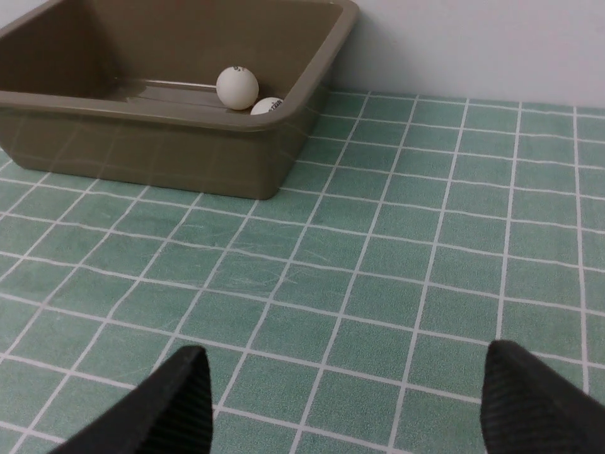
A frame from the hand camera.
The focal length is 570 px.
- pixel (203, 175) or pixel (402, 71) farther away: pixel (402, 71)
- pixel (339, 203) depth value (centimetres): 44.7
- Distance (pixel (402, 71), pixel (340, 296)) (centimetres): 28.2
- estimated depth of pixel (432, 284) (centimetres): 37.5
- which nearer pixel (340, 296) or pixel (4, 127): pixel (340, 296)
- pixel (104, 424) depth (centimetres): 8.6
